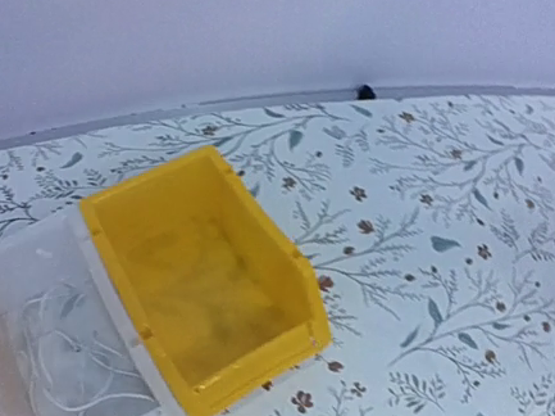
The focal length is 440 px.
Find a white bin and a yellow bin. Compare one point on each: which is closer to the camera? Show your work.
White bin: pixel (49, 337), depth ≈ 32.4 cm
Yellow bin: pixel (218, 289), depth ≈ 36.2 cm
Compare the depths: 32.4 < 36.2
Closer to the camera: white bin
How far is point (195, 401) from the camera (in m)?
0.270
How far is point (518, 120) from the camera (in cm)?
53.2
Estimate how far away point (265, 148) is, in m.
0.457
